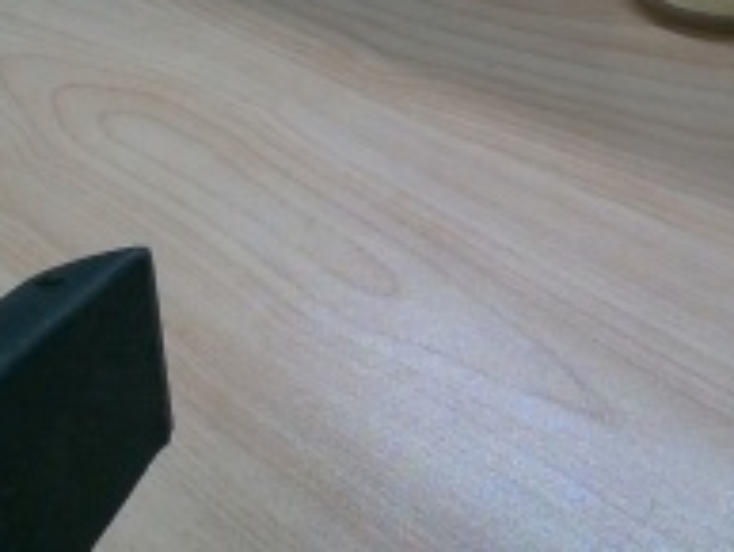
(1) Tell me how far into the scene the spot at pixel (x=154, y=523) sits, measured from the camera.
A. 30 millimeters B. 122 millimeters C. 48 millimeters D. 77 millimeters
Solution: B.
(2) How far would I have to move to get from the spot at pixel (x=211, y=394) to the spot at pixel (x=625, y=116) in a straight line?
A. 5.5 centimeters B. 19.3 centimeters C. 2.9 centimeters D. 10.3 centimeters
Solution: D.
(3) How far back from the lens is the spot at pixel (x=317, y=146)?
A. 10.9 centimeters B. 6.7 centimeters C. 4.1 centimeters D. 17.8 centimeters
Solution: D.
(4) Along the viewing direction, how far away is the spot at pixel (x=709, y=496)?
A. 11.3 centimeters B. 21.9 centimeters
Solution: A.
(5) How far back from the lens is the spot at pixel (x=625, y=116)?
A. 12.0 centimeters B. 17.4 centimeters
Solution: B.
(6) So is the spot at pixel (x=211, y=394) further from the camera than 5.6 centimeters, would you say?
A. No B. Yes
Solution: B.
